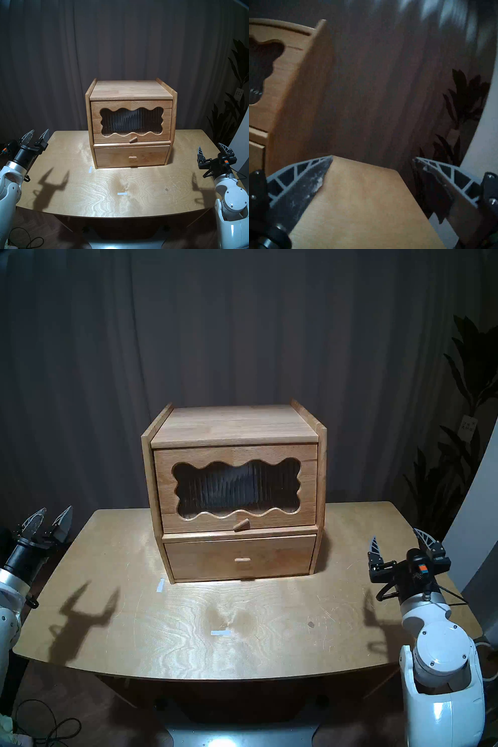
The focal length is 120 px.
direct distance the point at (362, 183)–the cabinet at (299, 87) = 35.6 cm
nearer item, the cabinet at (299, 87) vs the point at (330, 142) = the cabinet at (299, 87)
farther target (the point at (362, 183), the point at (389, 78)) = the point at (389, 78)
the point at (254, 130)/the point at (357, 44) closer to camera = the point at (254, 130)
